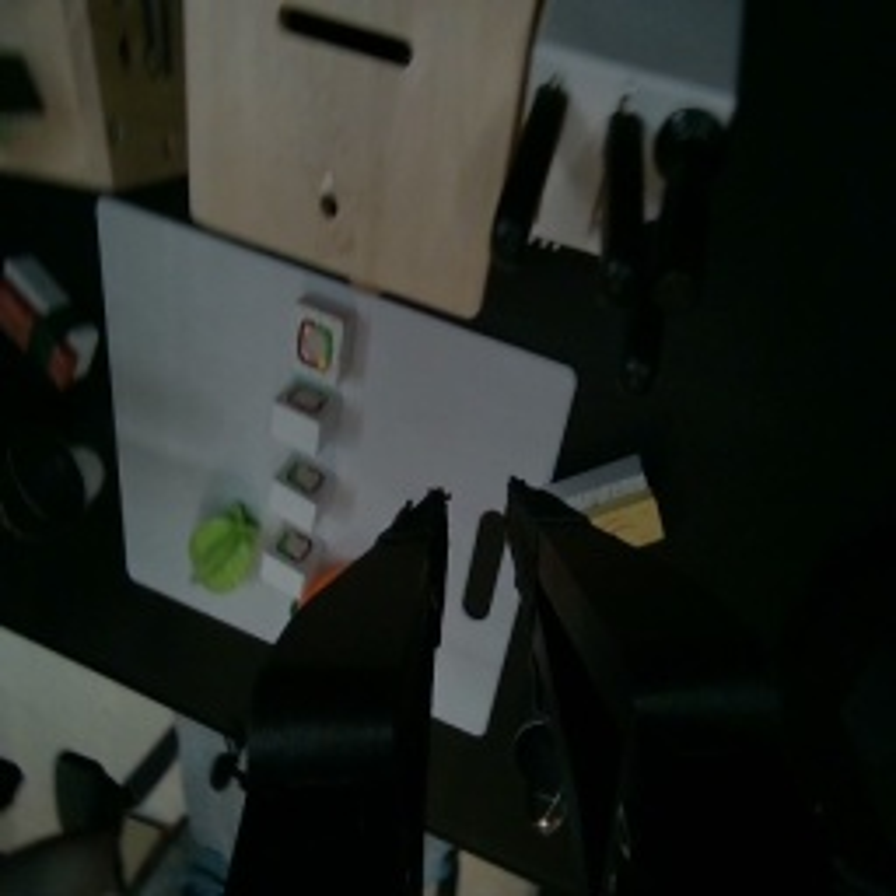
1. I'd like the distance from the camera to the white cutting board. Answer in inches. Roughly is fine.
16 inches
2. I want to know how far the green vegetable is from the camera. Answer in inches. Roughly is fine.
17 inches
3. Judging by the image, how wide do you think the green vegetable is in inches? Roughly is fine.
2 inches
